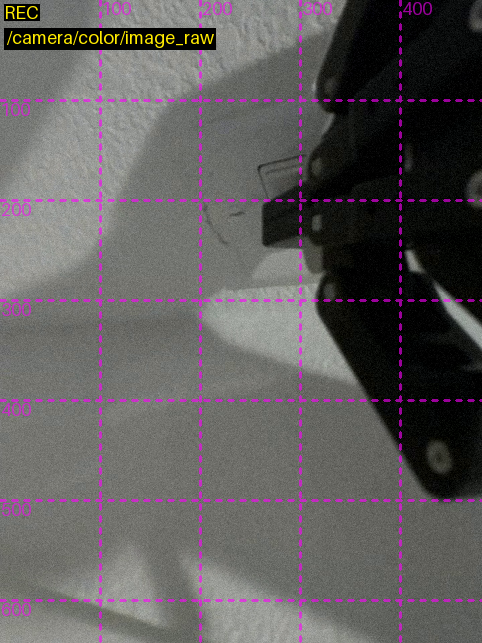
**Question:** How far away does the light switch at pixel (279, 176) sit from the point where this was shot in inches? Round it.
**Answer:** Approx. 7 in

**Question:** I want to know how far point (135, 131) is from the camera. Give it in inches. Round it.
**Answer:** Approx. 8 in

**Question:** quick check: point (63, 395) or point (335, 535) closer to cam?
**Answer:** Point (335, 535)

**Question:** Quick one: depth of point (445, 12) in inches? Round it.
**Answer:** Approx. 3 in

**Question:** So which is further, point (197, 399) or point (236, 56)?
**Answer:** Point (197, 399)

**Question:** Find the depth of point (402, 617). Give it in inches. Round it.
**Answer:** Approx. 5 in

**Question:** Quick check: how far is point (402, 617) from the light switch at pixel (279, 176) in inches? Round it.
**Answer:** Approx. 6 in

